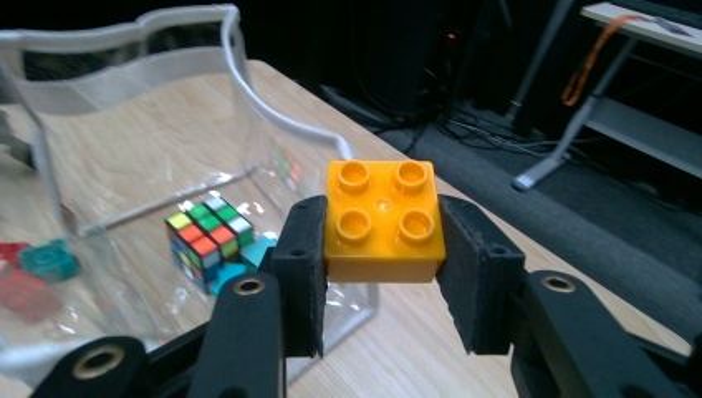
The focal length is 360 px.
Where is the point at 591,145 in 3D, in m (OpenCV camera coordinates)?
(1.247, -0.279, 1.850)

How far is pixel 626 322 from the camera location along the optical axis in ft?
1.251

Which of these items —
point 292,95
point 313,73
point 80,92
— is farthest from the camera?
point 313,73

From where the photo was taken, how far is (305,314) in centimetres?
7.0

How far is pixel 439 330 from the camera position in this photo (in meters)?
0.341

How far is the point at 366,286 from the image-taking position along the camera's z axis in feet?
1.195

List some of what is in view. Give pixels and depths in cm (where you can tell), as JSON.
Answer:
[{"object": "colour cube", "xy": [209, 237], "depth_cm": 30.9}, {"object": "orange brick", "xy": [381, 224], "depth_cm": 9.6}, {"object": "clear plastic bag", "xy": [125, 125]}]

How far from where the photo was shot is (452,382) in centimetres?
30.7

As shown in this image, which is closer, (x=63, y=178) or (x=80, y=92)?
(x=80, y=92)

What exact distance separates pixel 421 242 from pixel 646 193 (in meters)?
2.227

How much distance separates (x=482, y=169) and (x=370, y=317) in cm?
155.0

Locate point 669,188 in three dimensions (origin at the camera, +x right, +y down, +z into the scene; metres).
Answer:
(1.572, -0.054, 1.763)

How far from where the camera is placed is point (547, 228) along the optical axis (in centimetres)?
149.3

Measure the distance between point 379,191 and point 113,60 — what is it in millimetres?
259

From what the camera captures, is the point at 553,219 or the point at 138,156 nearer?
the point at 138,156

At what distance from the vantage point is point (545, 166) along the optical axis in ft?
5.768

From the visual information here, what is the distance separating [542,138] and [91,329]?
216.3 cm

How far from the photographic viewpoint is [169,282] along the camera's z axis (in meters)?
0.335
